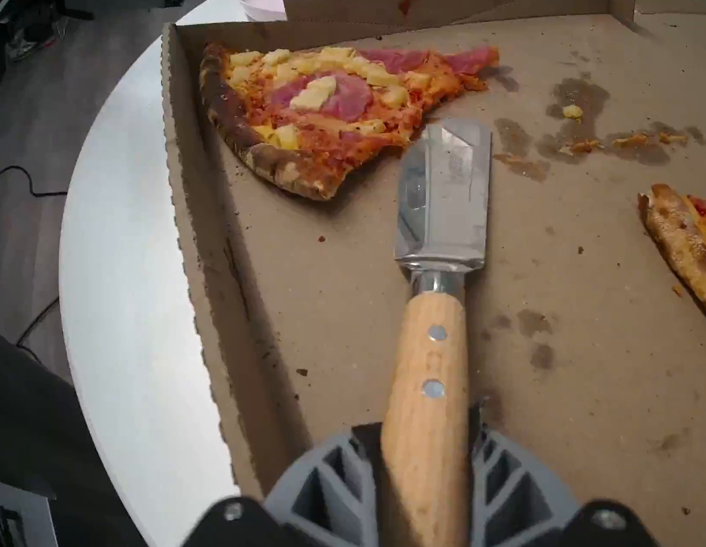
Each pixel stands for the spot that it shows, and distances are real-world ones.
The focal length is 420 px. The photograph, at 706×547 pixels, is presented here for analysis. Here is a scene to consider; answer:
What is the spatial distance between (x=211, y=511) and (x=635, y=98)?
36.4 cm

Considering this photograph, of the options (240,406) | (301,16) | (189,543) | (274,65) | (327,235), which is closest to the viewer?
(189,543)

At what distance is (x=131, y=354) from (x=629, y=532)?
197 mm

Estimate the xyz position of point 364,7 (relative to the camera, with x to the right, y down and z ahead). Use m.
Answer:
(0.006, -0.215, 0.336)

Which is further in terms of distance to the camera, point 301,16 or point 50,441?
point 50,441

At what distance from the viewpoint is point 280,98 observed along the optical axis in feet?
0.92

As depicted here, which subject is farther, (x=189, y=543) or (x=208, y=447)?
(x=208, y=447)

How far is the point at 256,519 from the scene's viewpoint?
0.244ft

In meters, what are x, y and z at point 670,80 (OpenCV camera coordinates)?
(0.261, -0.169, 0.304)

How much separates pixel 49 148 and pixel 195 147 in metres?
1.84

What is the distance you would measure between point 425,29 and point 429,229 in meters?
0.26

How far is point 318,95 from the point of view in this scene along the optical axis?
276mm

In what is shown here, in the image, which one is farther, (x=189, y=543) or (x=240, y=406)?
(x=240, y=406)

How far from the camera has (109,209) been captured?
0.25 meters

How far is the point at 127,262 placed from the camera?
22.3 centimetres

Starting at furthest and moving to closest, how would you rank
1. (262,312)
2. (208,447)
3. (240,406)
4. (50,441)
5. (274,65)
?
(50,441), (274,65), (262,312), (208,447), (240,406)

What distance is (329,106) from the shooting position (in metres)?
0.27

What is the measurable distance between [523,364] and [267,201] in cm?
15.7

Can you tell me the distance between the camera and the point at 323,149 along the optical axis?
9.39 inches

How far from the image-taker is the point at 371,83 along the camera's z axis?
0.29 meters

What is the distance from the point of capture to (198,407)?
171mm

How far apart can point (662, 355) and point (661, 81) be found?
26.9 centimetres

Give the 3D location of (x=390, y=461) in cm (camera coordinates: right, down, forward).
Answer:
(0.9, 4.7, 10.1)
